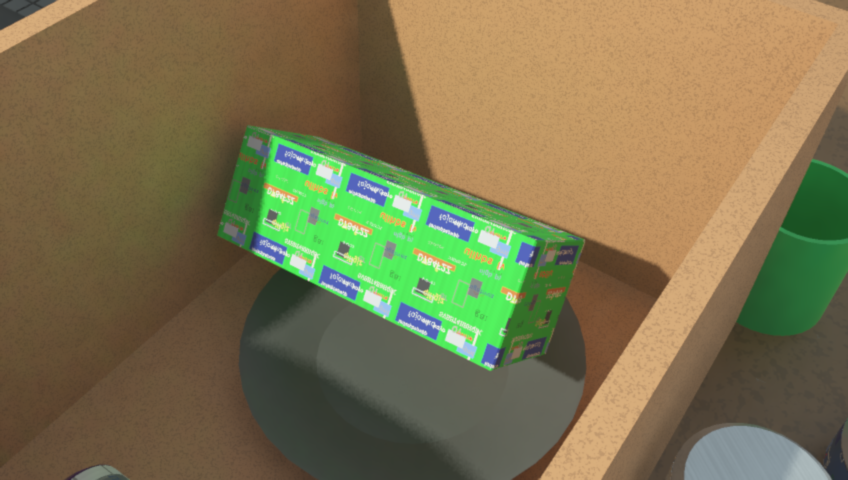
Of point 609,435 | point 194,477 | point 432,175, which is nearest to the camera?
point 609,435

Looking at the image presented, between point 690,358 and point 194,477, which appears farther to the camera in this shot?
point 194,477

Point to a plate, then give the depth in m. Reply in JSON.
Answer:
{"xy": [397, 392], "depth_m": 0.498}

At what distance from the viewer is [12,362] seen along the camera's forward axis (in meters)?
0.436

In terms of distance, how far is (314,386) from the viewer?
498mm

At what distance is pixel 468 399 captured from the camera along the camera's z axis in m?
0.496

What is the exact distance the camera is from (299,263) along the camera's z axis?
1.556 feet

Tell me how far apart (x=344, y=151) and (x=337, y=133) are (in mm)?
92

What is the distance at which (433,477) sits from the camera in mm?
450

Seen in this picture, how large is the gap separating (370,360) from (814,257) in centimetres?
26.1

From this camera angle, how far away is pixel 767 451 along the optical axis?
0.348m

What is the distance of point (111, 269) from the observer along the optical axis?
46.8 cm

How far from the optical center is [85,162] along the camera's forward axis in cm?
41.8

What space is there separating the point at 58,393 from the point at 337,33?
0.888 feet

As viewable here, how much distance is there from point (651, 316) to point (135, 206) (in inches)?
11.78

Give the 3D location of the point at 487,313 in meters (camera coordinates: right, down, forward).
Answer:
(0.031, 0.035, 0.417)

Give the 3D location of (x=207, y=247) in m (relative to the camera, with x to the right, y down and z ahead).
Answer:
(-0.133, 0.005, 0.533)

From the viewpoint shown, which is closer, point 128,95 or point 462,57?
point 128,95
